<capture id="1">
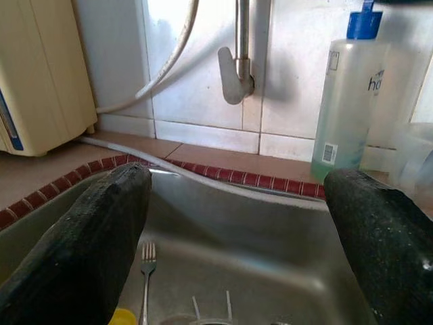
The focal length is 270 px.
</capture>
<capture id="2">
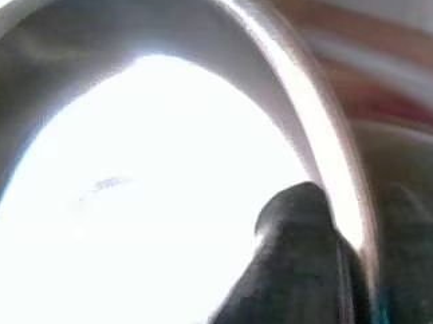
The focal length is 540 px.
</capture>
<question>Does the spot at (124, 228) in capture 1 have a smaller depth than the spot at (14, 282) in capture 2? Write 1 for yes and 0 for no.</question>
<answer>1</answer>
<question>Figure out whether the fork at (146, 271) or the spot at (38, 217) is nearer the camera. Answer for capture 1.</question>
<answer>The spot at (38, 217)</answer>
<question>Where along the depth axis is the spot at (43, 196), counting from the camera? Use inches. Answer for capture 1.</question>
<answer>13.7 inches</answer>
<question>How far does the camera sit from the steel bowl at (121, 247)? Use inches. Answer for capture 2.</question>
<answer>5.8 inches</answer>
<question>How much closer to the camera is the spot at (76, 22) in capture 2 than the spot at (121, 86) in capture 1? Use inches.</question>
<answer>13.3 inches</answer>
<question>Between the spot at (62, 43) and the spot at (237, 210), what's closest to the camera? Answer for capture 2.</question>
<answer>The spot at (237, 210)</answer>
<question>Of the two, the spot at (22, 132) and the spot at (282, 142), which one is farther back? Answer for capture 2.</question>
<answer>The spot at (22, 132)</answer>
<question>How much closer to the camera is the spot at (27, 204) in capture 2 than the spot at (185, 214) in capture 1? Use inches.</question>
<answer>10.0 inches</answer>
